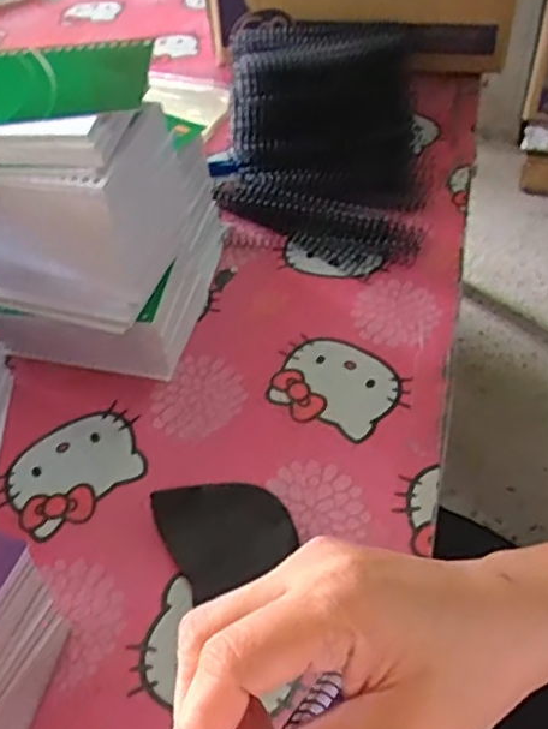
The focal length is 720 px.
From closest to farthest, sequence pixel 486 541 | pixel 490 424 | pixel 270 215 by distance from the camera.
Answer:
pixel 486 541, pixel 270 215, pixel 490 424

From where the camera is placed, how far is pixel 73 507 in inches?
16.57

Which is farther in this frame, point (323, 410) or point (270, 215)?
point (270, 215)

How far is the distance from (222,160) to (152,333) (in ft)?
0.823

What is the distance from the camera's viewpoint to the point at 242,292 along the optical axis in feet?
1.767

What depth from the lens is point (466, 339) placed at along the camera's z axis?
1.612 meters

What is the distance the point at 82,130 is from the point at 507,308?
150.6 cm

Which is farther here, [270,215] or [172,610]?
[270,215]

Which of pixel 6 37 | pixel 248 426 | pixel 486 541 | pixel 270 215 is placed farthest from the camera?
pixel 6 37

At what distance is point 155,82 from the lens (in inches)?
29.62

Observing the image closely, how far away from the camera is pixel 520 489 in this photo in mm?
1328

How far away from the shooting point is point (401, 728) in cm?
20.3

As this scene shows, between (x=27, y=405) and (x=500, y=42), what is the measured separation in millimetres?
568

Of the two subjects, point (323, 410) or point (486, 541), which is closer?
point (323, 410)

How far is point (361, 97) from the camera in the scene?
60.8 cm

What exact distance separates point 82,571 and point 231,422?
128mm

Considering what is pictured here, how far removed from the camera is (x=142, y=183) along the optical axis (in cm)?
41.5

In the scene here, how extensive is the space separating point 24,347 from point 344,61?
0.370m

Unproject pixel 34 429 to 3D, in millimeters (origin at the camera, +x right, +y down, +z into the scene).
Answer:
(-155, 42, 462)

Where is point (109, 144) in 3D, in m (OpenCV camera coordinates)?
(-0.082, -0.110, 0.357)

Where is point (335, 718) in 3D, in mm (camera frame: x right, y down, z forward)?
(17, 100, 205)

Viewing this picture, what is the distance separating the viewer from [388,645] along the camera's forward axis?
19.8cm

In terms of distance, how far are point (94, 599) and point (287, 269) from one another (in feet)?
0.933
